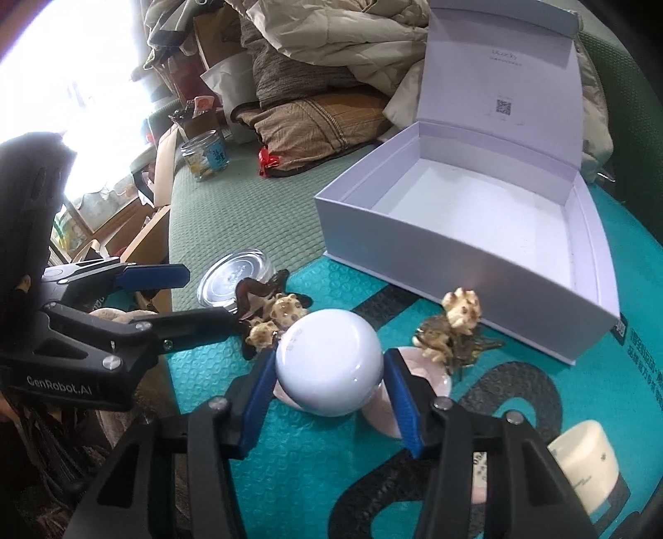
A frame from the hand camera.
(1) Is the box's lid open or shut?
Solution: The box's lid is open.
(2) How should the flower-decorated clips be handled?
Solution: Gently, without squeezing the flowers.
(3) From the camera's point of view, is the red bow at pixel x=267, y=160 or the spot at pixel x=159, y=110 farther away? Answer in a sentence.
Solution: For the spot at pixel x=159, y=110 versus the red bow at pixel x=267, y=160, the deeper object is the spot at pixel x=159, y=110.
(4) Determine whether the spot at pixel x=330, y=367 is positioned farther from the camera than the open white box at pixel x=477, y=232.
Solution: no
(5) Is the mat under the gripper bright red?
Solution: No, the mat is teal with black markings.
(6) dist the teal mat at pixel x=315, y=469 to the open white box at pixel x=477, y=232? Answer in a sentence.
Solution: The estimated distance from the open white box at pixel x=477, y=232 to the teal mat at pixel x=315, y=469 is 8.8 inches.
(7) What's the length of the vector from the spot at pixel x=330, y=367 to the spot at pixel x=482, y=93? Answer in a sentence.
Solution: The spot at pixel x=330, y=367 and the spot at pixel x=482, y=93 are 13.4 inches apart.
